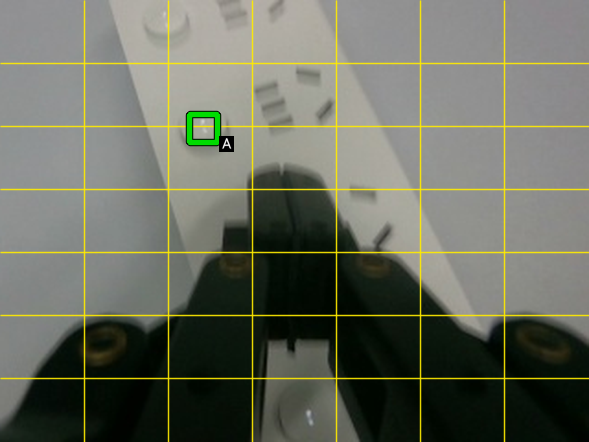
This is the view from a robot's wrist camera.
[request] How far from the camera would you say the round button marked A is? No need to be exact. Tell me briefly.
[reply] 12 cm or so.
